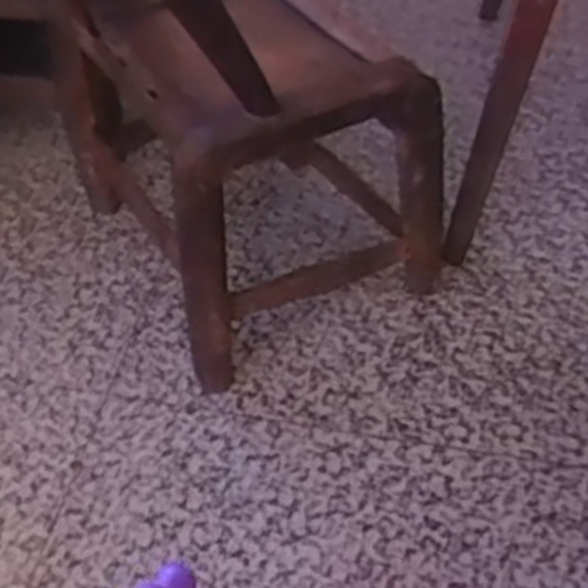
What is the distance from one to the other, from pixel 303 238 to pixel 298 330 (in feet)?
0.511

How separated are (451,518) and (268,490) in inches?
6.65

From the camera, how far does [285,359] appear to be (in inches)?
39.92

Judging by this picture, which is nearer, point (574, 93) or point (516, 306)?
point (516, 306)

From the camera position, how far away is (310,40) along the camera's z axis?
941 millimetres

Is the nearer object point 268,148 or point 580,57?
point 268,148

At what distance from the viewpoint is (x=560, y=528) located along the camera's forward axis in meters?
0.869

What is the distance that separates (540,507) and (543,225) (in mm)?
406

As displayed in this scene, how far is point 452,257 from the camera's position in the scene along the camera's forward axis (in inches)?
43.91

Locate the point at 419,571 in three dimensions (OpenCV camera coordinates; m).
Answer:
(0.108, 0.238, 0.840)

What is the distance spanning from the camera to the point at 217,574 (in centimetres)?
83.5

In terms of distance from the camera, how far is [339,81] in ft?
2.831

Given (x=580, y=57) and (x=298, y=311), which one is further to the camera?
(x=580, y=57)

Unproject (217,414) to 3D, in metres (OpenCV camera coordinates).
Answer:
(-0.078, 0.121, 0.960)

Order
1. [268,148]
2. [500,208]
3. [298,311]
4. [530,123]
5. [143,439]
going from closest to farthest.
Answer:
[268,148], [143,439], [298,311], [500,208], [530,123]

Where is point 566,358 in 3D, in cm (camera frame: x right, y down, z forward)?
(28.7, 6.6, 101.8)

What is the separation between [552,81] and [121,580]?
3.132 ft

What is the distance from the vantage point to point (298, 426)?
95.1 cm

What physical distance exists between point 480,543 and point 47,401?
1.476 ft

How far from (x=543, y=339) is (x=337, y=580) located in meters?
0.367

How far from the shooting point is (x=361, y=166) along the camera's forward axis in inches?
50.49

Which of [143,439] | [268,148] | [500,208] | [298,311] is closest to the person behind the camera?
[268,148]

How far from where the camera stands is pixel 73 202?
4.006 ft
